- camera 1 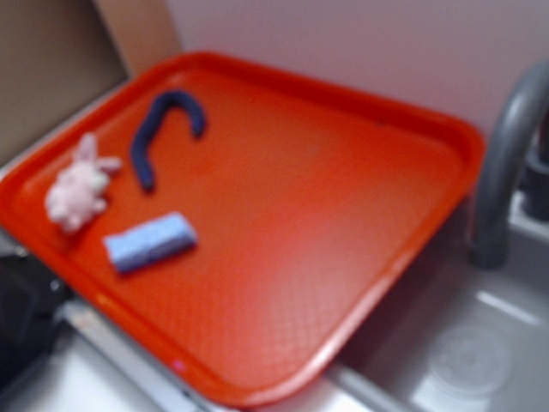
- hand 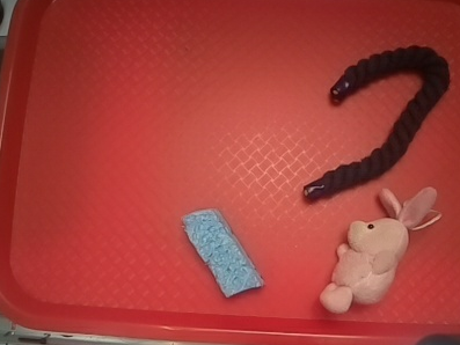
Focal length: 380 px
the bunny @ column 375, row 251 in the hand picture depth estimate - 26 cm
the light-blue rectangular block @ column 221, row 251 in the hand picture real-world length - 7 cm
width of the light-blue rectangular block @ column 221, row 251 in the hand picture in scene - 3 cm
